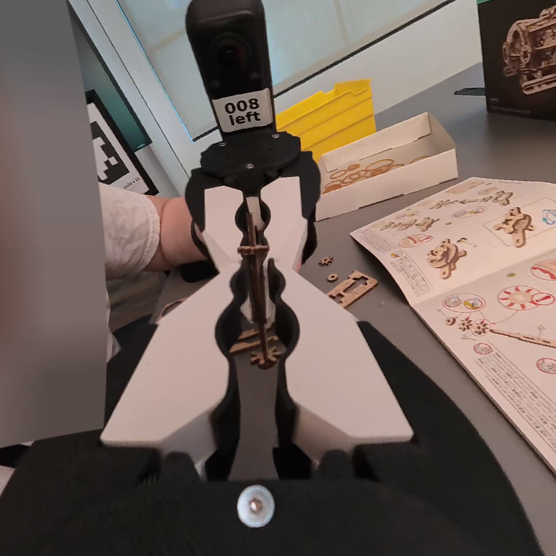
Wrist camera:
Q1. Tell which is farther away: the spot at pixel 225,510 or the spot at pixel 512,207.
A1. The spot at pixel 512,207, I'd say.

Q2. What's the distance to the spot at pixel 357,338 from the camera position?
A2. 90 mm, roughly.

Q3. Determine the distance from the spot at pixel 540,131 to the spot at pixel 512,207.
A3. Approximately 192 mm.

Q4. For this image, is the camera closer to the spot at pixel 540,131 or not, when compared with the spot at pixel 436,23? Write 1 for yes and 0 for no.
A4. 1

